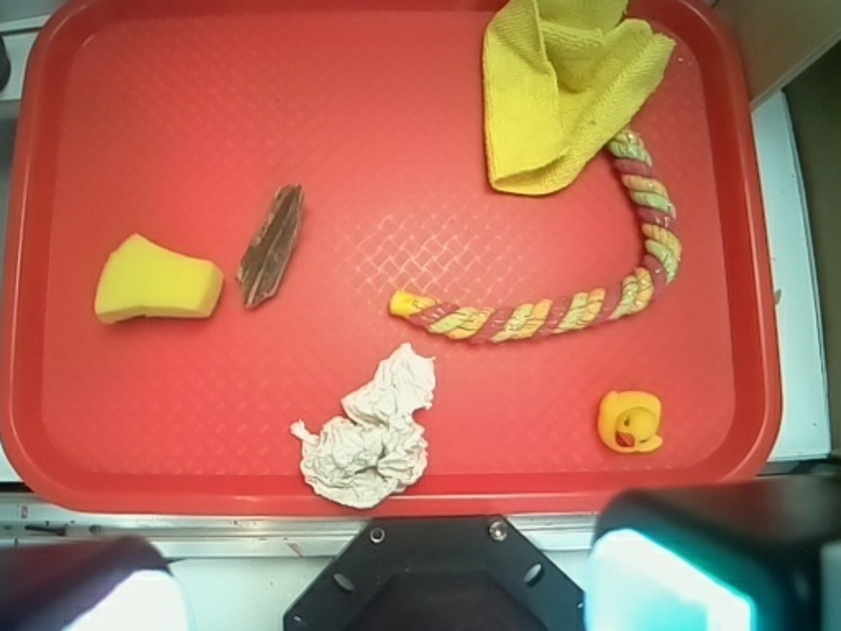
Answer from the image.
### I need the width of the yellow duck.
2.9 centimetres or so.

### From this vantage point, how far off is the yellow duck?
I'd say 26.9 centimetres.

